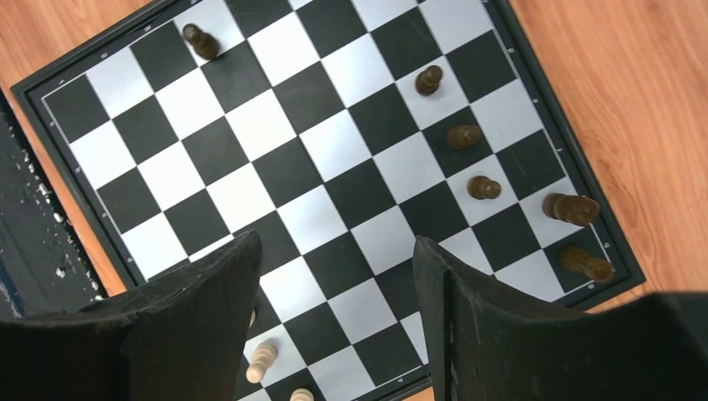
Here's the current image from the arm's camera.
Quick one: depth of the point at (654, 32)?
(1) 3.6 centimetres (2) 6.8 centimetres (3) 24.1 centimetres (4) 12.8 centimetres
3
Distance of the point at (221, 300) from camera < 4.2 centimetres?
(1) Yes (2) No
2
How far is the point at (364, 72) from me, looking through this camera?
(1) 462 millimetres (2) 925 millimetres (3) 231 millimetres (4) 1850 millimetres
3
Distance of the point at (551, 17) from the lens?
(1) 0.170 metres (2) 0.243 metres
2
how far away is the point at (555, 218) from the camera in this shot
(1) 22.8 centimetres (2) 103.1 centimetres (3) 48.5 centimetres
1
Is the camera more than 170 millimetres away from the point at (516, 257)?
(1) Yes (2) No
1
